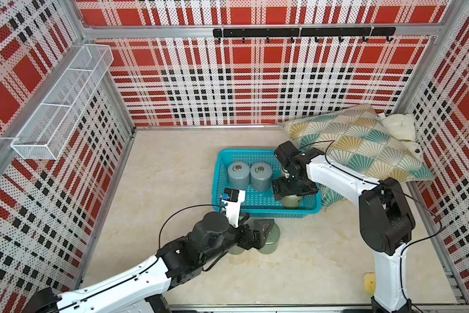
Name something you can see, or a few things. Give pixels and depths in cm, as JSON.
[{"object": "white wire mesh shelf", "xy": [44, 136], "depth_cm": 69.5}]
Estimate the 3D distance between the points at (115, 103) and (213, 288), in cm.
81.1
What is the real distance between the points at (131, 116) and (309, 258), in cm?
95.3
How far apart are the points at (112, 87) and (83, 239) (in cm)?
57.7
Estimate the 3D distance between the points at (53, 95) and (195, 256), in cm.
58.6
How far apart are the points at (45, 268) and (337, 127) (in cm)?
101.1
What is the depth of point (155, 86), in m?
1.123
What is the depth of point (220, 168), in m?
0.984
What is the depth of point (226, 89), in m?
1.145
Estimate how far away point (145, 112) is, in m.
1.226
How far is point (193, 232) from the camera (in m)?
0.574
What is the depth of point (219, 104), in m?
1.206
